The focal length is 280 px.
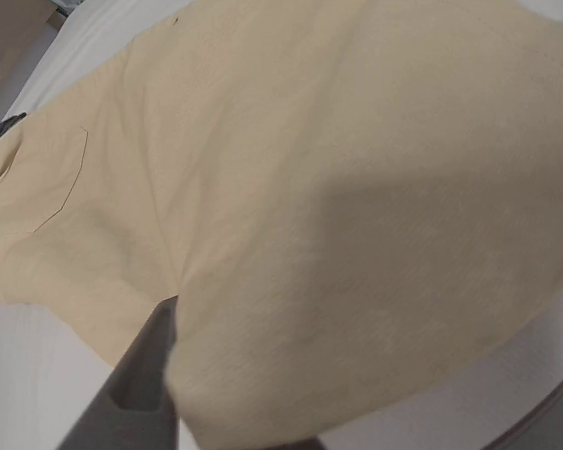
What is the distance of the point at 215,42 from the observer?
0.470 feet

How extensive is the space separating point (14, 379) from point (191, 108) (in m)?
0.255

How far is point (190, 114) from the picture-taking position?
0.450ft

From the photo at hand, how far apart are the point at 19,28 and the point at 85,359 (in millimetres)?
1301

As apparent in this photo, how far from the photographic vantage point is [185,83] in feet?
0.462

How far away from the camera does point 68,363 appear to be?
0.455 feet

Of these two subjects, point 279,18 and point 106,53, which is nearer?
point 279,18

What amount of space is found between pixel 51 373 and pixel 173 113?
18.9 centimetres

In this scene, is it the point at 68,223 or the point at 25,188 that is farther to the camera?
the point at 25,188

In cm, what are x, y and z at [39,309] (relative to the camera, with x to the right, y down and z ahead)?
(-17.8, 7.9, 16.9)

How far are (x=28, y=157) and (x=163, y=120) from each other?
19.1 centimetres

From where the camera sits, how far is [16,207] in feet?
0.592

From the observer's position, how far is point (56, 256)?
13.4 centimetres

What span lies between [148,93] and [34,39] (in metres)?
1.203

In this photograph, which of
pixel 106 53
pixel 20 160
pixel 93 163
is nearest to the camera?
pixel 93 163

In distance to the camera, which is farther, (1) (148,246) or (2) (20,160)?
(2) (20,160)

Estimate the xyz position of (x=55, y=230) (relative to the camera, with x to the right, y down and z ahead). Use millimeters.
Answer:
(-146, 11, 150)

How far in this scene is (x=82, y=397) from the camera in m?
0.126

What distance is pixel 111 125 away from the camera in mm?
174

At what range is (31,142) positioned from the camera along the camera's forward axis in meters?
0.208

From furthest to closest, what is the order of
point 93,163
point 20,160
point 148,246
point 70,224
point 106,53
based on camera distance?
point 106,53
point 20,160
point 93,163
point 70,224
point 148,246

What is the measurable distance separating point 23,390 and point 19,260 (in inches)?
4.25

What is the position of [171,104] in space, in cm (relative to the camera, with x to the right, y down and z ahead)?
(-6.0, -6.8, 14.1)
